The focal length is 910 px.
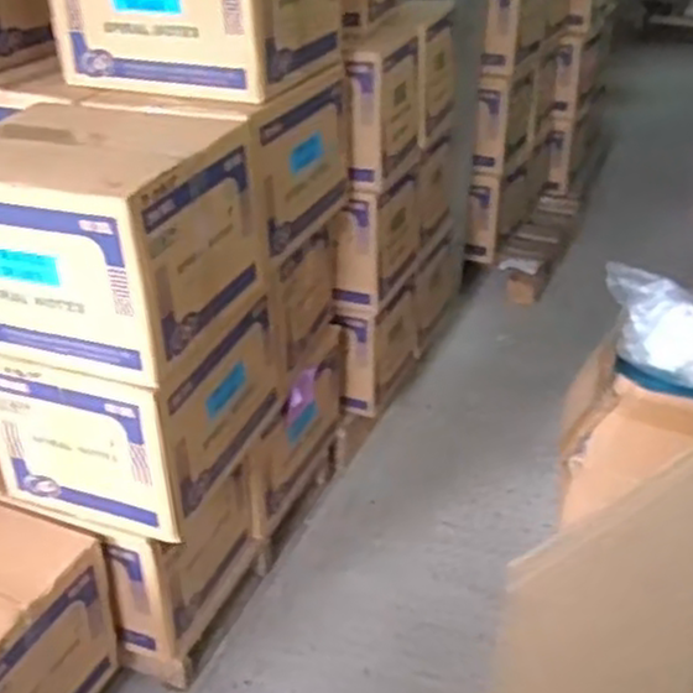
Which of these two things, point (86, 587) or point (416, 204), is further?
point (416, 204)

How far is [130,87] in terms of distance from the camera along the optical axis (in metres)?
1.673

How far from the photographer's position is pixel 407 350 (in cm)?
255.4

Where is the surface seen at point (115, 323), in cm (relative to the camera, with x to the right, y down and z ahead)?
(-33.6, -3.3, 131.0)

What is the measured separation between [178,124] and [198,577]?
833 millimetres

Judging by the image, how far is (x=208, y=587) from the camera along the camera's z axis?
1775mm

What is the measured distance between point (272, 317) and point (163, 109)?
0.432 metres

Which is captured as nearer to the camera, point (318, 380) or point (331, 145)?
point (331, 145)

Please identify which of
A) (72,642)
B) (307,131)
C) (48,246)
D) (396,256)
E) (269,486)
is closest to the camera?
(48,246)

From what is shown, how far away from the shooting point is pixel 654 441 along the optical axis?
1712mm

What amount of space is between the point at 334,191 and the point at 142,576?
0.880 metres

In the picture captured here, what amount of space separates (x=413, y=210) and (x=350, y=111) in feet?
1.570

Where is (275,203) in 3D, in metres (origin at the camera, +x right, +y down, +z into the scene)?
(-0.130, -0.261, 1.645)

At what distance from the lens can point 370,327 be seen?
2214 mm

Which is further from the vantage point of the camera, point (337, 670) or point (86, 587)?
point (337, 670)

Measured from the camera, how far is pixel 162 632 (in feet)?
5.420

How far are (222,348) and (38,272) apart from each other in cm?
34.3

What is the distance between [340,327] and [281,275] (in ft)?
1.489

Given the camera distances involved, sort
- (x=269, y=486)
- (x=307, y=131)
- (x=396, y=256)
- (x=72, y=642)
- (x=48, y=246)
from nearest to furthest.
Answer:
(x=48, y=246) → (x=72, y=642) → (x=307, y=131) → (x=269, y=486) → (x=396, y=256)

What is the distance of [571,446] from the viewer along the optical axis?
187.4cm

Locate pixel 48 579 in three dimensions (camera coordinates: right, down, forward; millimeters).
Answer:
(-468, 367, 1423)

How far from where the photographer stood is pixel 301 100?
167.5 centimetres

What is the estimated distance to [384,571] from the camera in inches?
80.82
